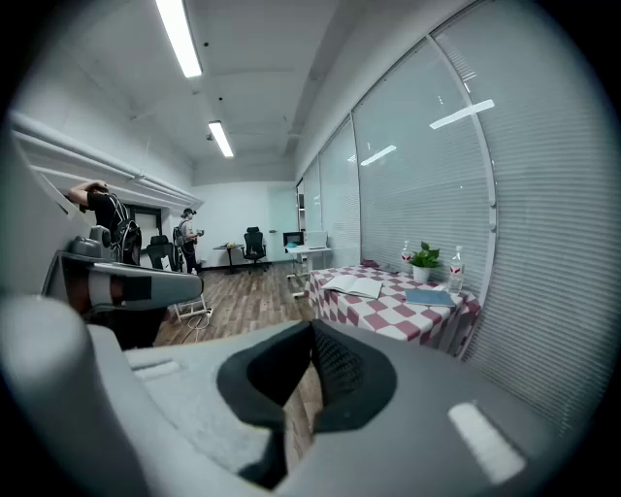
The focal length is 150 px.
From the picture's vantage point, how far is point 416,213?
828mm

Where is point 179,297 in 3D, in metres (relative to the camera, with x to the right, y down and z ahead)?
(-0.109, 0.040, 0.094)

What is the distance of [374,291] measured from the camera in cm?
66.6

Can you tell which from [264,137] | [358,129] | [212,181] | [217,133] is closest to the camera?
[358,129]

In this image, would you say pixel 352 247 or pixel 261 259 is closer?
pixel 352 247

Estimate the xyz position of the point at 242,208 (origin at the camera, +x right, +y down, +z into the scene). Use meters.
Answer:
(-1.998, -1.181, 3.898)

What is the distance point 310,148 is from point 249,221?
8.325 ft

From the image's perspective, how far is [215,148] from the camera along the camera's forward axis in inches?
120.29

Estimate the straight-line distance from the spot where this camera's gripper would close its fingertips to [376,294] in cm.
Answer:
63.1

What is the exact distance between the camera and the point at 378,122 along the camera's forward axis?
96.6 cm

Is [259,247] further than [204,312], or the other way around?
[259,247]

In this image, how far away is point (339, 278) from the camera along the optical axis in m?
0.87

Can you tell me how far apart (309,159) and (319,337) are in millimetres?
3309

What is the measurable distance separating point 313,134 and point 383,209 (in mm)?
2324

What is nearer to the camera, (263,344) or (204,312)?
(263,344)

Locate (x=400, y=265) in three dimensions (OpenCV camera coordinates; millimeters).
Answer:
(665, 121, 1003)

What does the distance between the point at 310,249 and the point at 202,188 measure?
3.94 m

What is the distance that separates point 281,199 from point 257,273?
7.249ft

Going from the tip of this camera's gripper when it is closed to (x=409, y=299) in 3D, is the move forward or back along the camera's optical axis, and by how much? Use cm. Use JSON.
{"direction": "forward", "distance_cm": 44.9}

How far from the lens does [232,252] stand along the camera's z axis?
3898 mm

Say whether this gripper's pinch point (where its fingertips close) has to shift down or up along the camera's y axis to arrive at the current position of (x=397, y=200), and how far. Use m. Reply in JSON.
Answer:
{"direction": "up", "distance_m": 0.417}

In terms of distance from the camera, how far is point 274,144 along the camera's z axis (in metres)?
3.46

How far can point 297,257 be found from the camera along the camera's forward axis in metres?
3.18

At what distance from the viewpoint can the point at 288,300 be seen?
218.7cm

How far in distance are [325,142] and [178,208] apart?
3852 mm

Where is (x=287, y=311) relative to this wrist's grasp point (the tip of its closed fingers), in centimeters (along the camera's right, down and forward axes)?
(-32.0, 78.6, 178.6)

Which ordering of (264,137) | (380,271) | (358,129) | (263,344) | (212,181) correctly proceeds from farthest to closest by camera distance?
(212,181), (264,137), (358,129), (380,271), (263,344)
